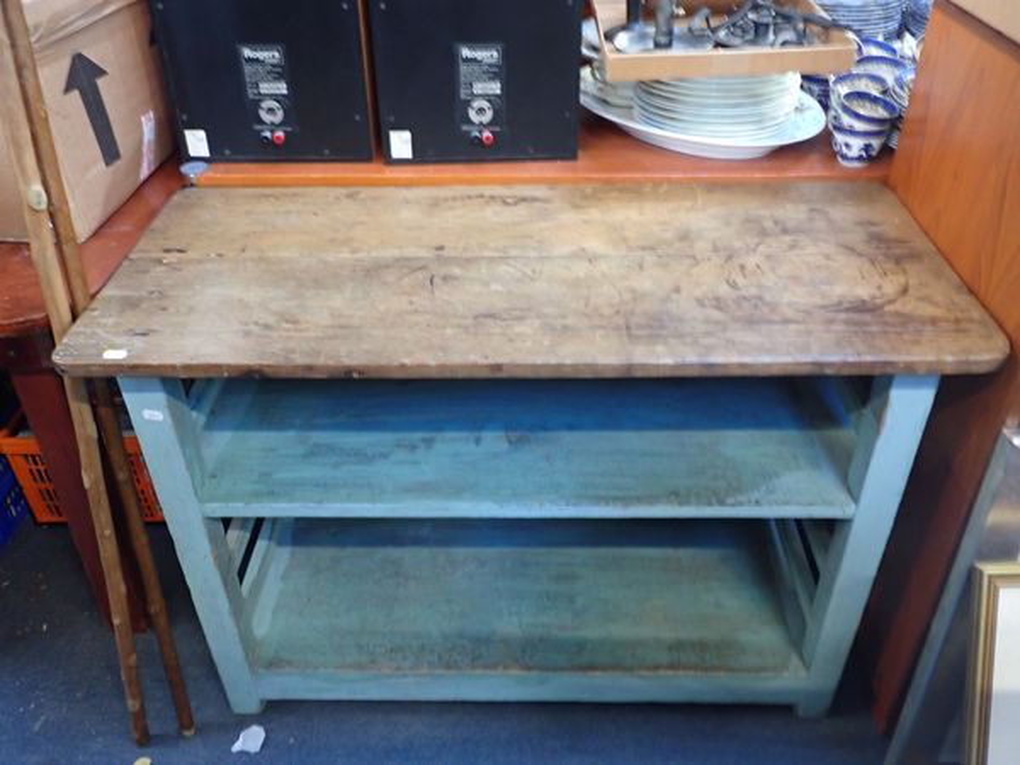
- The table's lower shelf at 514,607 or the painted pine kitchen side table: which one's larger?
- The painted pine kitchen side table.
- With the gripper opened to 10 cm, will the blue-green painted table leg at 866,529 fit between the fingers?
- Yep.
- I'm curious how long the table's middle shelf at 527,449 is. Measure in centimeters.
- 88 cm.
- Estimate the physical length of the wooden table top at 531,284 from the picture. Measure in centimeters.
- 104 cm.
